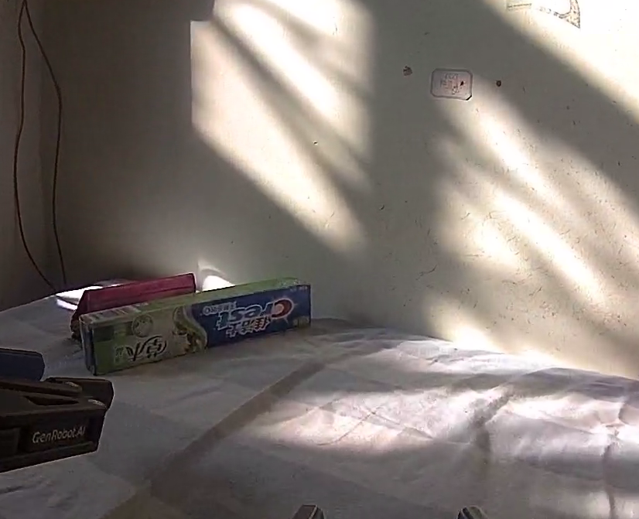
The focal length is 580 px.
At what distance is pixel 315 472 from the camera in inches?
10.22

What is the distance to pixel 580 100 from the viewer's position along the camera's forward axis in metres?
0.38

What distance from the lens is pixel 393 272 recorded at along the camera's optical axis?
0.49 metres

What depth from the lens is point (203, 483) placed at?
25.1 centimetres

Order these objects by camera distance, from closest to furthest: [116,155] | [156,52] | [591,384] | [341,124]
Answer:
[591,384]
[341,124]
[156,52]
[116,155]

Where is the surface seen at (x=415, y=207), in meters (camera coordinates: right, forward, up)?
(0.077, 0.466, 0.043)

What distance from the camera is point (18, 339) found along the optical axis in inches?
17.94

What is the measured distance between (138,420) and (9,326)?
25.6 centimetres

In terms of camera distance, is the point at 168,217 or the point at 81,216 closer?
the point at 168,217

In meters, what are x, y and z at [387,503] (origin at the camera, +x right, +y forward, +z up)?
(0.029, 0.233, -0.106)

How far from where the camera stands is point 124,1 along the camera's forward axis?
59.5 cm

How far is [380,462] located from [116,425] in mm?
154

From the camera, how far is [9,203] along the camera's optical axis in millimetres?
686

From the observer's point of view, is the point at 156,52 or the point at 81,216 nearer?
the point at 156,52

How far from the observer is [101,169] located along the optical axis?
66.0 cm

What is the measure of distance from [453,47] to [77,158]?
0.48 m

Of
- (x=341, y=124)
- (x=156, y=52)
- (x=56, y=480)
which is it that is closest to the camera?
(x=56, y=480)

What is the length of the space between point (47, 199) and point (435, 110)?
0.54m

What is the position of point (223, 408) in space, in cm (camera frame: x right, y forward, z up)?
(-5.7, 32.7, -8.6)

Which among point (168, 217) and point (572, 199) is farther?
point (168, 217)

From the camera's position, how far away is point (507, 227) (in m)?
0.43

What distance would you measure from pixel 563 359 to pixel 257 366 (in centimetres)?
23.7

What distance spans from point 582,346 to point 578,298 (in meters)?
0.04
